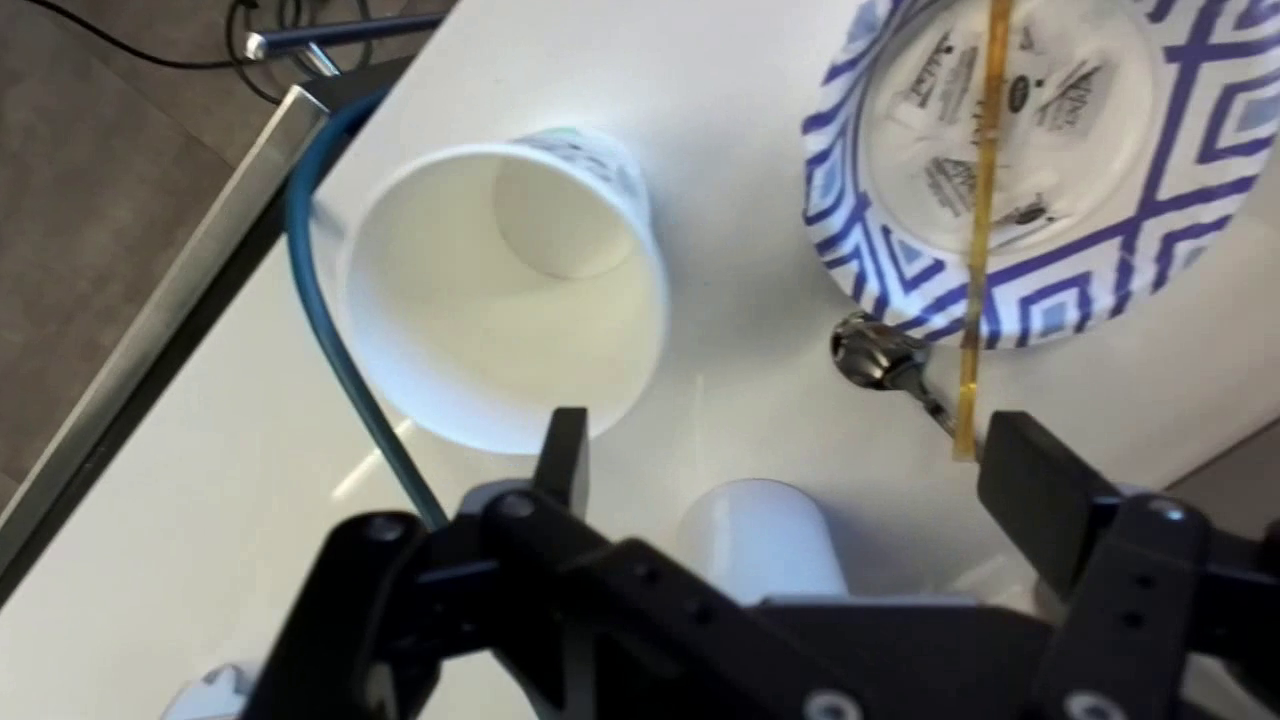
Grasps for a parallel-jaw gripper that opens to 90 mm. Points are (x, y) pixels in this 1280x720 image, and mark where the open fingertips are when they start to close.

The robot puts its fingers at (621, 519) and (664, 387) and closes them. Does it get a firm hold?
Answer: No

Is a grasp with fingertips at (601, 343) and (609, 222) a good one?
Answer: No

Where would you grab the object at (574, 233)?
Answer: [[363, 163], [553, 415]]

